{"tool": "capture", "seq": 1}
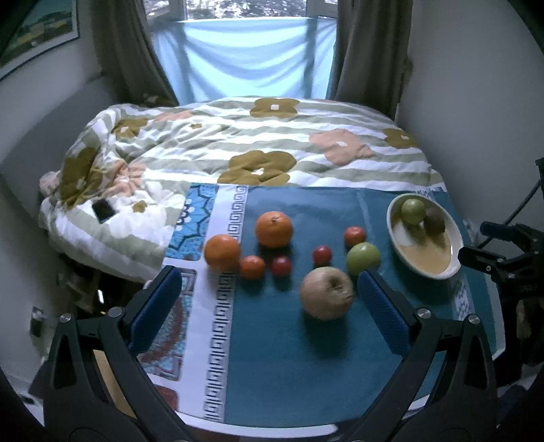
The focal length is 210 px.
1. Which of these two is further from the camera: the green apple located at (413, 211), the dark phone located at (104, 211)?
dark phone
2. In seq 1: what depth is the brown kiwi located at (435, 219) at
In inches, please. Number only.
13.0
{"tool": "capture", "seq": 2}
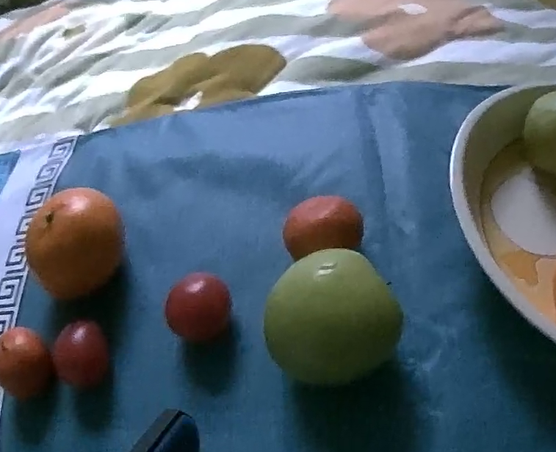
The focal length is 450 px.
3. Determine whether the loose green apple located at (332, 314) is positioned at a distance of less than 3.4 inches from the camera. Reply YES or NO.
NO
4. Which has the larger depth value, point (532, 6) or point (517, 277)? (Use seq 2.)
point (532, 6)
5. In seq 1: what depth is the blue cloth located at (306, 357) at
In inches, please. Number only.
8.9
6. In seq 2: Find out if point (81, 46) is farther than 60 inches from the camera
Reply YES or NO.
NO
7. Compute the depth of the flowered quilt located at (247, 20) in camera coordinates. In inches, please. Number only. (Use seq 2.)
29.6
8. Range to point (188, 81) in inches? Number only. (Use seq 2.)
26.8
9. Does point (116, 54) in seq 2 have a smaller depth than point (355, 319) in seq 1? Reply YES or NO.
NO
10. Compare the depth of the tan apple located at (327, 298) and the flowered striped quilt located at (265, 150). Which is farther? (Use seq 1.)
flowered striped quilt
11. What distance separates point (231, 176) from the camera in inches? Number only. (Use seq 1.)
29.6
